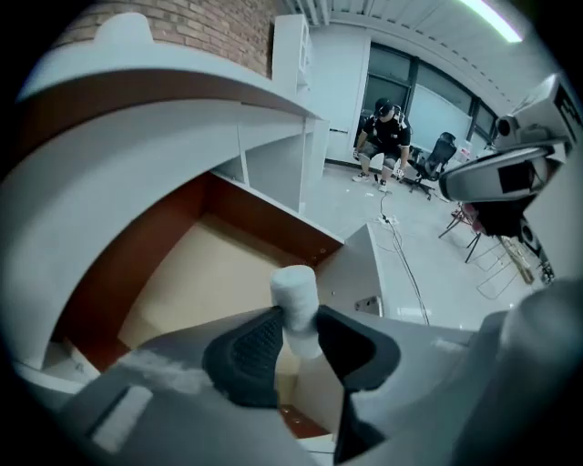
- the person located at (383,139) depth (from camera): 1316 mm
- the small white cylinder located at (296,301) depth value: 101 mm
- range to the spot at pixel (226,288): 190 mm
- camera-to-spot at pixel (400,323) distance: 62 mm
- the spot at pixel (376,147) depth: 1474 mm
